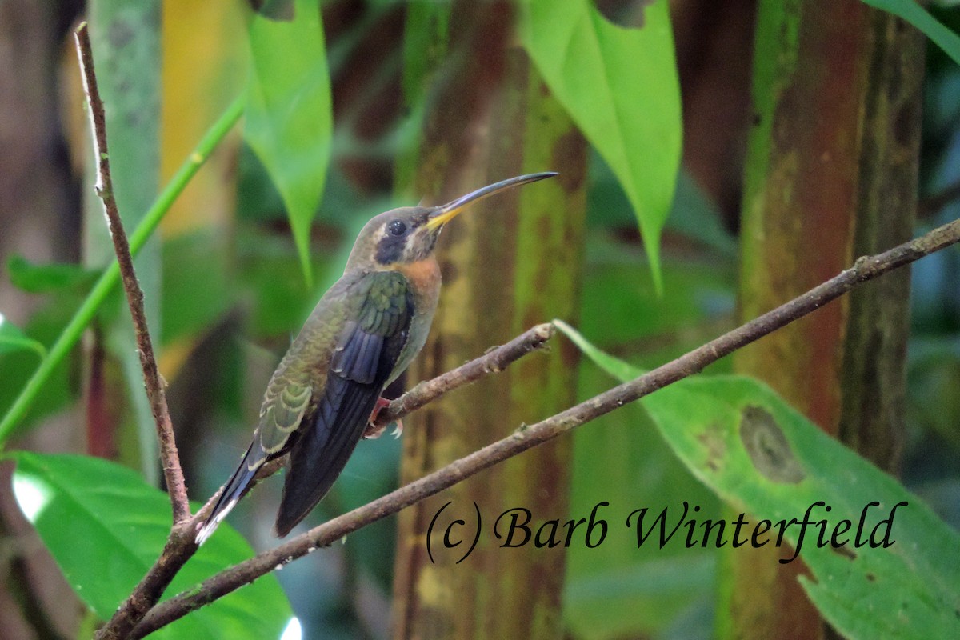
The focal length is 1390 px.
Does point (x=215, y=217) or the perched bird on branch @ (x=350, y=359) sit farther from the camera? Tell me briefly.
Probably point (x=215, y=217).
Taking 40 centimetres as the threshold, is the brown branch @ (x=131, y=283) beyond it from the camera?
no
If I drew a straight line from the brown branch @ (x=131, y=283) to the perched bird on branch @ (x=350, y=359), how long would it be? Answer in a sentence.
It comes to 5.9 centimetres.
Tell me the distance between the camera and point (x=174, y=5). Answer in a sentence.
Point (x=174, y=5) sits about 42.8 centimetres away.
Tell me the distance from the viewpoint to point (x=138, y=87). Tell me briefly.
Approximately 41.2 centimetres.
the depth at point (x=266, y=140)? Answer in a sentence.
I'd say 37.9 centimetres.
